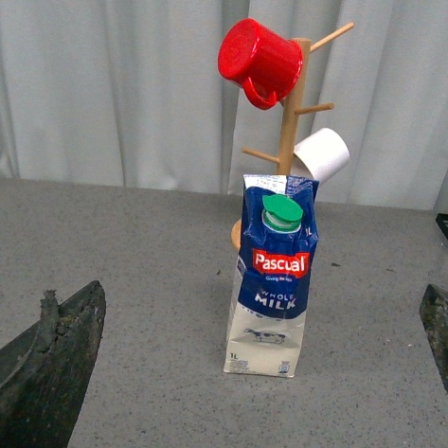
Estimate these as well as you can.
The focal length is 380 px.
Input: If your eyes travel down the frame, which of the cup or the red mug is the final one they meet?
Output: the cup
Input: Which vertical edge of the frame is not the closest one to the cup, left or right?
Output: left
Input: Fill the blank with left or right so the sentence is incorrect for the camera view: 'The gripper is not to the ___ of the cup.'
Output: left
